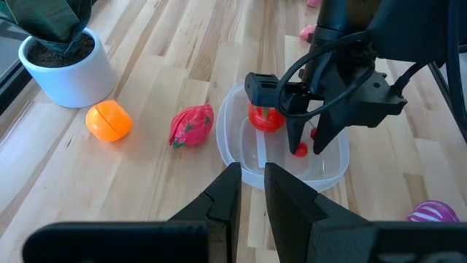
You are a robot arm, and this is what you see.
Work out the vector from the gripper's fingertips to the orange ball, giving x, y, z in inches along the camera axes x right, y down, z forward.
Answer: [-6.5, -1.4, 7.1]
